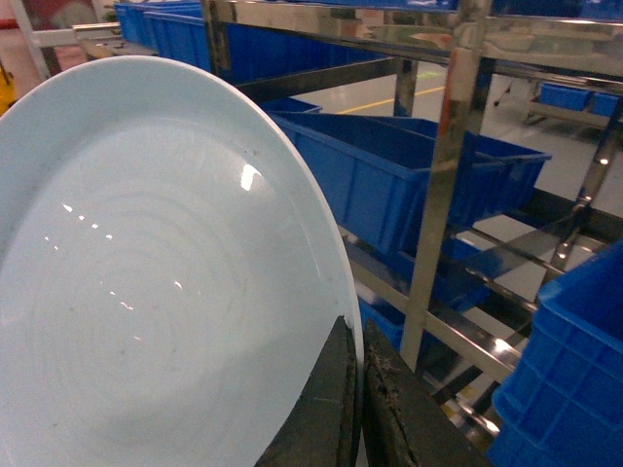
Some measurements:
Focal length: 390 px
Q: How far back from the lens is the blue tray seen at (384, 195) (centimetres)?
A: 69.9 centimeters.
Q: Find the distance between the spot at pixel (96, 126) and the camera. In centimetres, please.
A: 14.1 centimeters.
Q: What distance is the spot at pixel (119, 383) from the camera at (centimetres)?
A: 13.4 centimeters.
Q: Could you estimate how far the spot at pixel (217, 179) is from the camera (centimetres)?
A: 12.4 centimeters.
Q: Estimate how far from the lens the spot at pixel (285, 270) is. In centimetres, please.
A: 11.3 centimeters.
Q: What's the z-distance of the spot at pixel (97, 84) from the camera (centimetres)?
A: 12.9 centimeters.
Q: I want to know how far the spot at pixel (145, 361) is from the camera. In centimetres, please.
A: 13.0 centimeters.
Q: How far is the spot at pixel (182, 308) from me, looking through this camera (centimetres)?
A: 12.7 centimeters.
